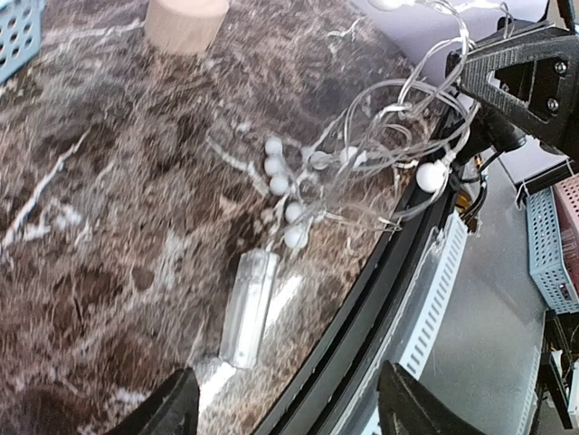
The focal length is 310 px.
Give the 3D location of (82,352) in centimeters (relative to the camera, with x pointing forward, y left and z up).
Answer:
(15.3, 12.3, -8.3)

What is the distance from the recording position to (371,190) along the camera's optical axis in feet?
1.054

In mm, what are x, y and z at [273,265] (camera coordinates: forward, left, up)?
(216, 6, -33)

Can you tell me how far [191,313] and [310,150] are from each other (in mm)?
187

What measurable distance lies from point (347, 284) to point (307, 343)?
6.7cm

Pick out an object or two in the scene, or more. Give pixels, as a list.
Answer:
- clear battery box (249, 309)

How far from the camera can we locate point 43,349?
5.52 inches

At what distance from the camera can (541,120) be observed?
11.8cm

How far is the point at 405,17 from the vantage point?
52.7 cm

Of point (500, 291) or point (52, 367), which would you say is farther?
point (500, 291)

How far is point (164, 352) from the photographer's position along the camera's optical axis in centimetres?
17.8

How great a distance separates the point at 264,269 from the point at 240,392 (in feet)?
0.294

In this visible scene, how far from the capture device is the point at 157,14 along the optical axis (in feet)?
0.737

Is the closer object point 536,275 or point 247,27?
point 247,27

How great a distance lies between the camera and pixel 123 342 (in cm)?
16.8

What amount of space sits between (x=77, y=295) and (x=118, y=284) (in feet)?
0.097

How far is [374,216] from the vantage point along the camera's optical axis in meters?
0.311

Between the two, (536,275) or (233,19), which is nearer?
(233,19)
